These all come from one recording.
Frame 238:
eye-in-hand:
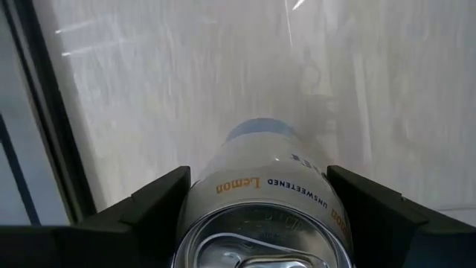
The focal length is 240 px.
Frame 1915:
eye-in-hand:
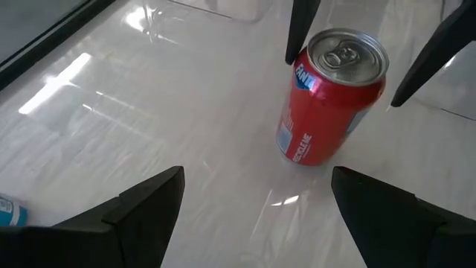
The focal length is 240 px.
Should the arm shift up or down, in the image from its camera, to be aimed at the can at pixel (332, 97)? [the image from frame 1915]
up
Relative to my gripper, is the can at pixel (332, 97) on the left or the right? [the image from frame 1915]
right
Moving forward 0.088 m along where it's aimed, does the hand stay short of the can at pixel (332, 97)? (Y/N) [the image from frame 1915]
N
